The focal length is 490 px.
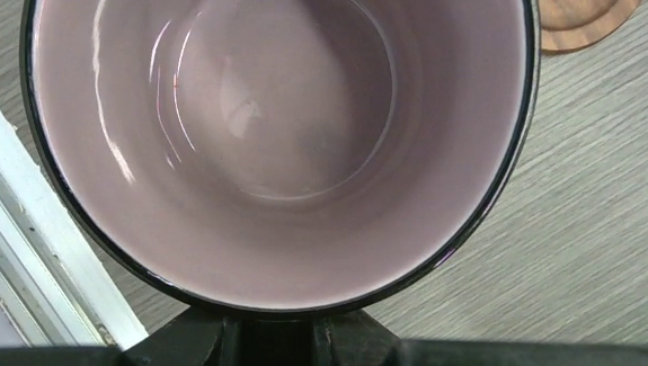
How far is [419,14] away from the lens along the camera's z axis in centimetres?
11.5

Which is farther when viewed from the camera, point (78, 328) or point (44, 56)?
point (78, 328)

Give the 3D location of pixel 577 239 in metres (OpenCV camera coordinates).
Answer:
(0.128, 0.029, 0.256)

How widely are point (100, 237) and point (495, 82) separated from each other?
8.1cm

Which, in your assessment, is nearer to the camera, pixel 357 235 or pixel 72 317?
pixel 357 235

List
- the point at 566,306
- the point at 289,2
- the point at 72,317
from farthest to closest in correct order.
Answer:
the point at 566,306 → the point at 72,317 → the point at 289,2

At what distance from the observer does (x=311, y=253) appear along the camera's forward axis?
10.9cm

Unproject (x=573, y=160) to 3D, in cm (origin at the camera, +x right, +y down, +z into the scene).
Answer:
(12.3, -1.1, 25.2)

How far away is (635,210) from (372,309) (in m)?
0.143

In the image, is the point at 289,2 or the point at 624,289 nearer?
the point at 289,2

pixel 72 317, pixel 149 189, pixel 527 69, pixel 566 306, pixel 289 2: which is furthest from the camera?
pixel 566 306

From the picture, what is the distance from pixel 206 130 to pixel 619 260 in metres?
0.231

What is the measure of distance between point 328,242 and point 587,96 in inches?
7.68

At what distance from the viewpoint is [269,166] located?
135 millimetres

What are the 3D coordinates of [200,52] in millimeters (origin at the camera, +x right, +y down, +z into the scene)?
(-33, -35, 130)

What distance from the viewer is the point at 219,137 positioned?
0.132 m

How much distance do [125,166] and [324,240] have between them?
0.048 metres

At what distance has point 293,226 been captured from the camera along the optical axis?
12.3 cm

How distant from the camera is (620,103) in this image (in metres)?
0.252

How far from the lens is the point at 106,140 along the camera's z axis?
104 mm

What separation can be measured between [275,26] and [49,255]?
176mm

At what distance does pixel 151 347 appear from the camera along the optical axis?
7.8cm

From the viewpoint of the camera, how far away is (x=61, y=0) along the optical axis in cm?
9.2
